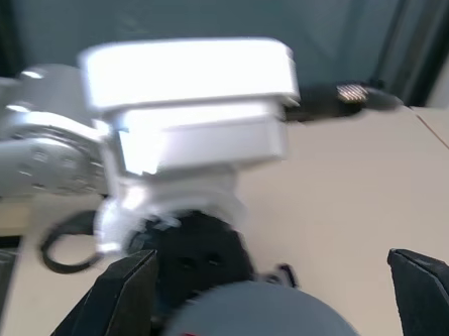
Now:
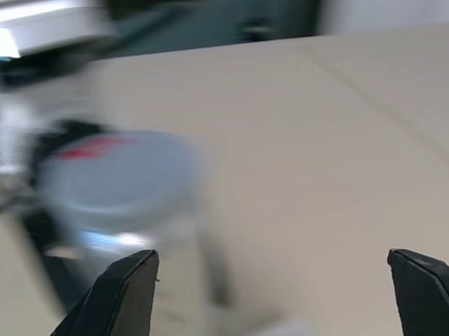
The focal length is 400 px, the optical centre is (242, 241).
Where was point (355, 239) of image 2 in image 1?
out of view
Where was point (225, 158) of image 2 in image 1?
[321, 230]
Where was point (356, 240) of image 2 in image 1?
out of view
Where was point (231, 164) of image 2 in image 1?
[327, 239]
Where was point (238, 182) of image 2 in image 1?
[332, 261]
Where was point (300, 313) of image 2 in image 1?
out of view
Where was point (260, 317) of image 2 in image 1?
out of view
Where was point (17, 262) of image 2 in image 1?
hidden
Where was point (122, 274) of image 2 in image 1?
on the gripper
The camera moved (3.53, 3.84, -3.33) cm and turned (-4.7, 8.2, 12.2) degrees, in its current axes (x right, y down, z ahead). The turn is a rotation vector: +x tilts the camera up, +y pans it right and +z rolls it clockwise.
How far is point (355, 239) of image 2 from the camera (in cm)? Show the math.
Match in image 1: out of view, so can't triangulate
Estimated depth ≈ 38.3 cm
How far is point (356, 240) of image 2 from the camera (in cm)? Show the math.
Match in image 1: out of view, so can't triangulate
Estimated depth ≈ 38.2 cm
